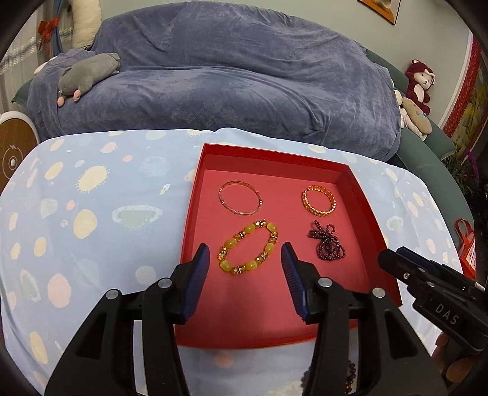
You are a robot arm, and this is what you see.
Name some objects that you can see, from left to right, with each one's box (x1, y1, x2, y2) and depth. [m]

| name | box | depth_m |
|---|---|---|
| red box | [176, 144, 401, 349] | 0.171 |
| thin gold bangle | [302, 185, 336, 217] | 0.262 |
| dark brown bead bracelet | [308, 220, 346, 260] | 0.227 |

